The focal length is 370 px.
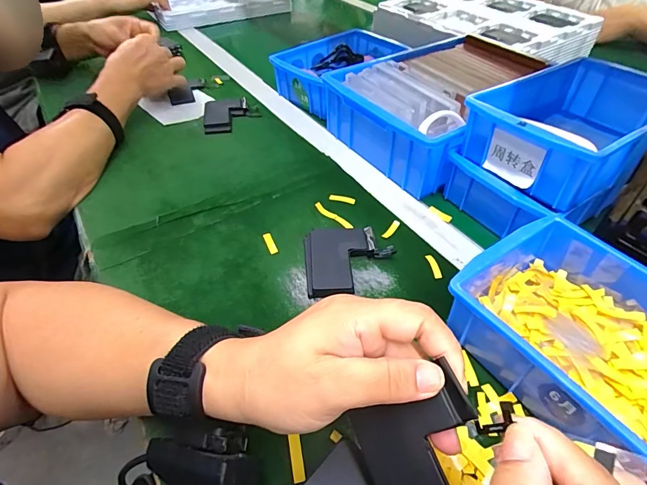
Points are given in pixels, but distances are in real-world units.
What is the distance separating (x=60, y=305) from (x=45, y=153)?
248 millimetres

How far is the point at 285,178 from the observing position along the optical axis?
0.46 meters

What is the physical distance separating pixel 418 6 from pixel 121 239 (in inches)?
29.08

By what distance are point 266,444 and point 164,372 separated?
107 mm

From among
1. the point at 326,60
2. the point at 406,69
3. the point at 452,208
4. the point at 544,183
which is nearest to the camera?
the point at 544,183

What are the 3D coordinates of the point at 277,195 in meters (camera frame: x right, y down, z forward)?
(-0.055, -0.056, 0.444)

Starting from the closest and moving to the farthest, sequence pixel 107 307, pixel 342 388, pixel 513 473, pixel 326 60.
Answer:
pixel 513 473 < pixel 342 388 < pixel 107 307 < pixel 326 60

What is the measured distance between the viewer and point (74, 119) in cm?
45.0

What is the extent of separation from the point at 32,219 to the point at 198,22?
70.2cm

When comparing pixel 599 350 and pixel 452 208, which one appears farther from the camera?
pixel 452 208

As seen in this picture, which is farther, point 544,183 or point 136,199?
point 136,199

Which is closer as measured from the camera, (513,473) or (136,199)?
(513,473)

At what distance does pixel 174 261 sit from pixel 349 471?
9.91 inches

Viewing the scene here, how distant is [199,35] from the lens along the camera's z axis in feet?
2.81

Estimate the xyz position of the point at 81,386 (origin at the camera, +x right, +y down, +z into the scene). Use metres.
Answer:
(-0.146, 0.087, 0.224)

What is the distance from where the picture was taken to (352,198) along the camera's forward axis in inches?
17.05

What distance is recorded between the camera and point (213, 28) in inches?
36.20

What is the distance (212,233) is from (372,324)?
0.27 metres

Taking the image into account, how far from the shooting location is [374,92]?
46.0cm

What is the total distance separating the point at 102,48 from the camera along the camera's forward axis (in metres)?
0.64

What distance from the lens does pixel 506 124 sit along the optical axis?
1.073 ft

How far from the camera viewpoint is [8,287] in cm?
27.5

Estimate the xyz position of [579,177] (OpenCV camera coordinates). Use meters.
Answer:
(0.208, -0.053, 0.303)
